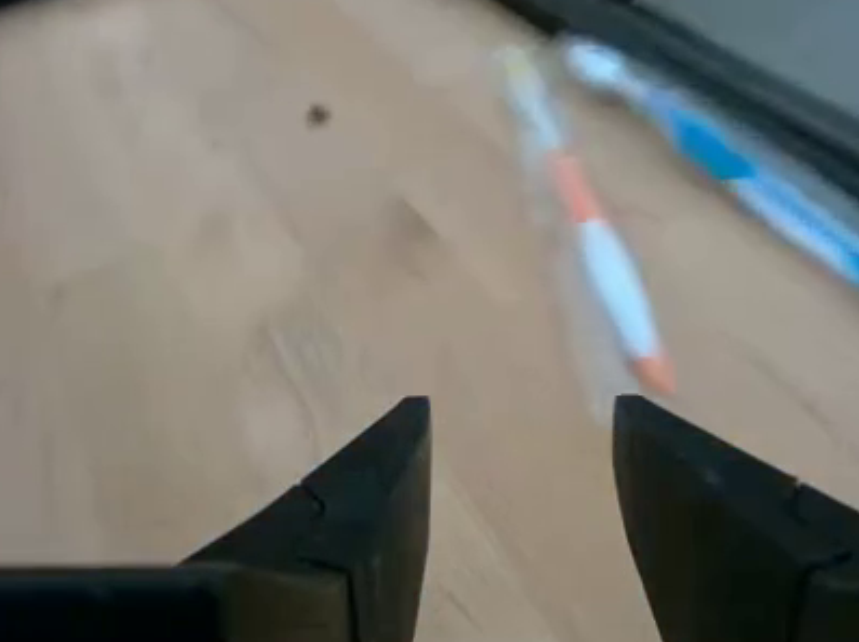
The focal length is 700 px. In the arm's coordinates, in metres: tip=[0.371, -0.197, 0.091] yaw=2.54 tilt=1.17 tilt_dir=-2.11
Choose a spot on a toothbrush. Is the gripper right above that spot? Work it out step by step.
Toothbrush: pixel (777, 202)
Spot straight below the gripper: (546, 635)
Offset right in the picture ≈ 0.094 m
Offset up in the picture ≈ 0.135 m
Picture right, in the arm's axes = (cos(yaw), sin(yaw)) = (cos(2.54), sin(2.54)) = (-0.824, 0.566)
Picture up, in the arm's axes = (-sin(yaw), cos(yaw)) = (-0.566, -0.824)
Move = offset right × picture right + offset up × picture up = 0.094 × (-0.824, 0.566) + 0.135 × (-0.566, -0.824) = (-0.154, -0.058) m
Goal = tip + move = (0.371, -0.197) + (-0.154, -0.058) = (0.217, -0.255) m
Length of the move = √((-0.154)² + (-0.058)²) = 0.165 m
Lined up (within 0.02 m)? 0.165 ≥ 0.02, so no
